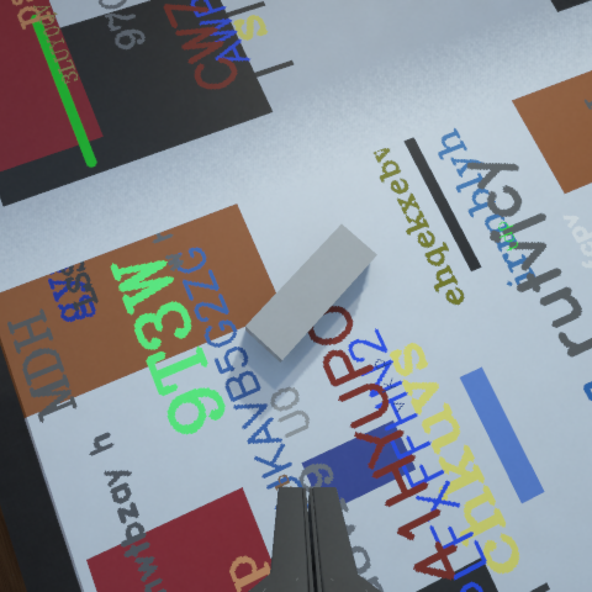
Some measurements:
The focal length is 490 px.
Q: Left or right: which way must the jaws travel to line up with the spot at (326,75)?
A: right
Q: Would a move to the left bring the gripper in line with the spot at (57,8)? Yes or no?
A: yes
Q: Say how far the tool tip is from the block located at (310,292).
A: ~13.7 cm
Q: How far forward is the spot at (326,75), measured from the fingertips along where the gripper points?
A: ~22.4 cm
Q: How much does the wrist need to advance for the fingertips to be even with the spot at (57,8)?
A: ~23.4 cm
